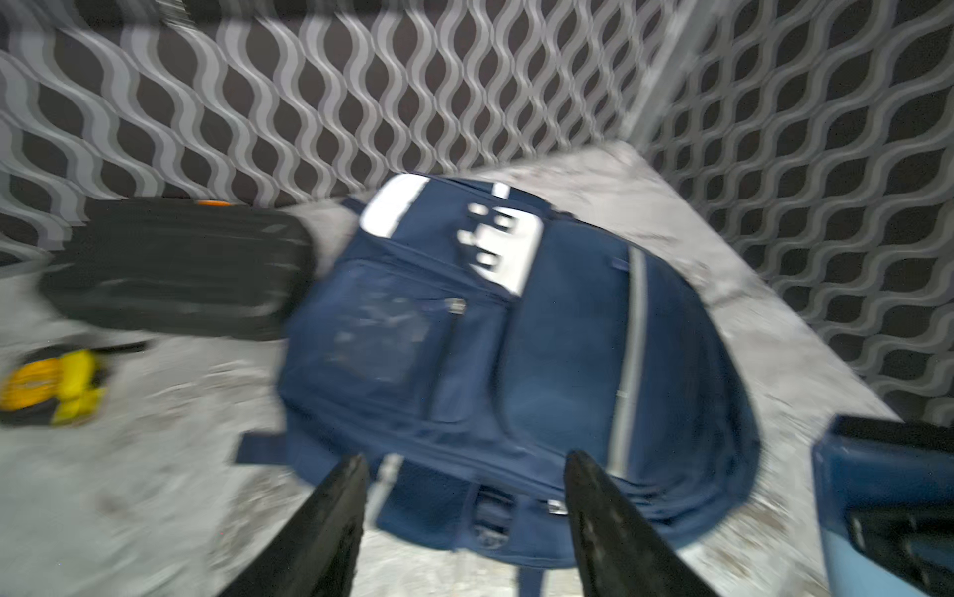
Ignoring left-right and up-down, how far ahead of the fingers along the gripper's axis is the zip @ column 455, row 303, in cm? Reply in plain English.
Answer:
Looking down the gripper's axis, the fingertips are behind the zip @ column 455, row 303 by 22.1 centimeters.
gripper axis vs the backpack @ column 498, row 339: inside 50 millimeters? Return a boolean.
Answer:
False
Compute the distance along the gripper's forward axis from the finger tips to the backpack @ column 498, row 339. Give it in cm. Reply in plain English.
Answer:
Projected onto the approach axis, the distance from the fingertips to the backpack @ column 498, row 339 comes to 19.1 centimeters.
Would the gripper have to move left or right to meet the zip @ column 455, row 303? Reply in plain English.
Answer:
Relative to the gripper, the zip @ column 455, row 303 is on the left.
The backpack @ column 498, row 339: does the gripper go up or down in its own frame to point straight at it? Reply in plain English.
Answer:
For pointing at the backpack @ column 498, row 339, the required vertical shift in the gripper's frame is down.
